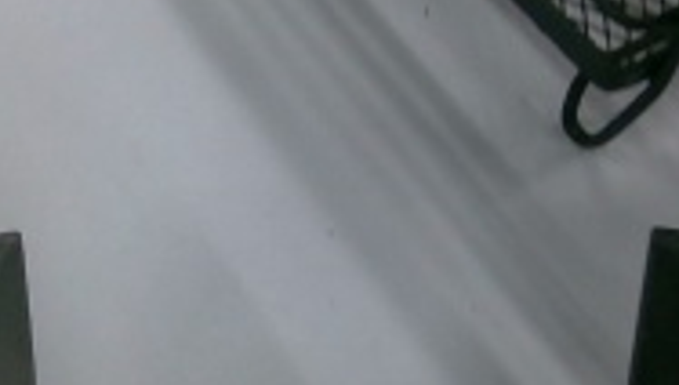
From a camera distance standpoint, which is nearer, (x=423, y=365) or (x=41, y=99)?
(x=423, y=365)

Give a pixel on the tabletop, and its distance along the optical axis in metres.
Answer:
[186, 241], 0.142 metres

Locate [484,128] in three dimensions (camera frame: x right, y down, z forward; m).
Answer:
(0.027, -0.012, 0.155)

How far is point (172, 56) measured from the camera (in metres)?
0.165

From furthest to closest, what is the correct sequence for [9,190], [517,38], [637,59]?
[517,38], [9,190], [637,59]

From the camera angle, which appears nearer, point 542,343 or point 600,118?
point 542,343

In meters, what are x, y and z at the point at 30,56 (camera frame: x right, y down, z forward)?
(-0.067, -0.029, 0.165)

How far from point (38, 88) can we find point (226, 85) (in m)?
0.040

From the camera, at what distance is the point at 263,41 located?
167 millimetres

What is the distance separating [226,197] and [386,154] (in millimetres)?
31

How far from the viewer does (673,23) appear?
4.61 inches

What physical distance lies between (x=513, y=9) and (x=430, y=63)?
23 millimetres

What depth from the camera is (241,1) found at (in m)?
0.173

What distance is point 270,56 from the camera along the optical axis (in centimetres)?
16.5

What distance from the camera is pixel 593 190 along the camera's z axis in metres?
0.148

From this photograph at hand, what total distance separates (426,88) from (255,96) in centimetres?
3.4

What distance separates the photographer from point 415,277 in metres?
0.139

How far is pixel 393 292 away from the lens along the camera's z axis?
13.7 centimetres
